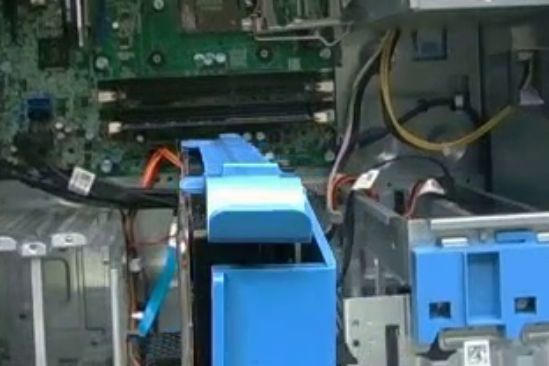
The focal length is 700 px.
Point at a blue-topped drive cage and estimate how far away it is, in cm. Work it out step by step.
Position in the image: (263, 257)
Edge pixels: (193, 287), (335, 273)
Apparent size = sqrt((335 - 193)^2 + (287 - 273)^2) = 143 px
Actual size: about 2.3 cm
Depth = focal length * actual size / apparent size = 700 * 2.3 / 143 = 11.3 cm
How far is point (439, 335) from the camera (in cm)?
34.7
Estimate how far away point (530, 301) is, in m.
0.34
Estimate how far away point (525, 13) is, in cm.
38.0
